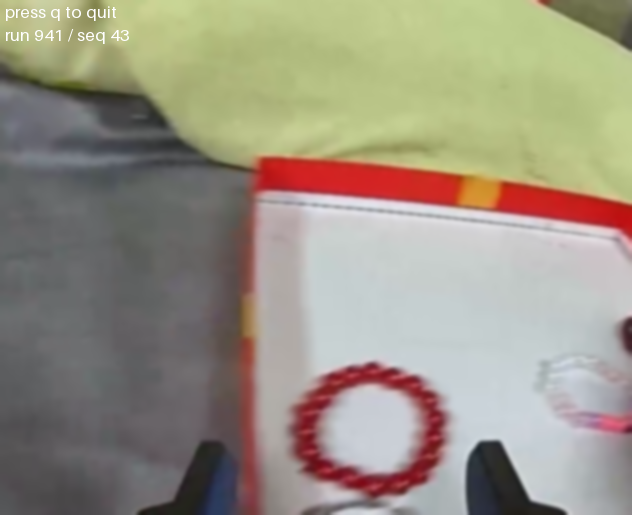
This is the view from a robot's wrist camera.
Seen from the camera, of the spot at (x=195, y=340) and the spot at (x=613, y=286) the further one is the spot at (x=613, y=286).
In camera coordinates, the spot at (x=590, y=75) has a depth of 37.9 centimeters.
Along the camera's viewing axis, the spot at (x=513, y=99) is 36.8 centimeters out.
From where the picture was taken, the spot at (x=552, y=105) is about 37.4 centimeters away.
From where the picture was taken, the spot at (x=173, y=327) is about 26.7 centimeters away.
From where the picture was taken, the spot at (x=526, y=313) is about 30.2 centimeters away.
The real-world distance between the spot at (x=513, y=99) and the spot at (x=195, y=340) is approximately 25.7 centimeters.
